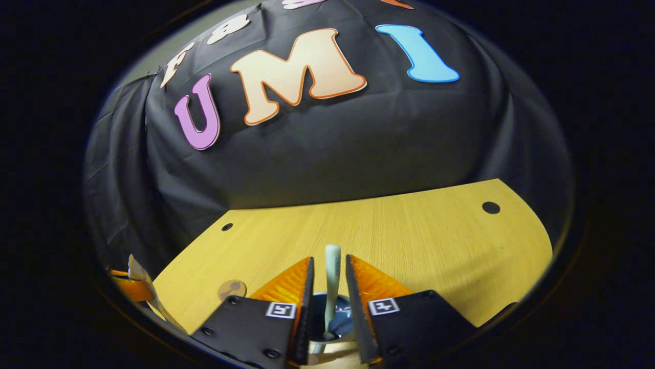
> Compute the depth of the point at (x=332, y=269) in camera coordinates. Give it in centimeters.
~11.8 cm
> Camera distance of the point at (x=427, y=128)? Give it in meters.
~0.344 m
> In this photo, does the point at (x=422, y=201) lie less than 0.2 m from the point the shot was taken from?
No
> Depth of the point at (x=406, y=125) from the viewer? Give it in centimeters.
~35.5 cm
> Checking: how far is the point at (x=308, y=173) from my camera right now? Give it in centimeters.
~47.6 cm
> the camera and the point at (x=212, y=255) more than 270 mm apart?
Yes
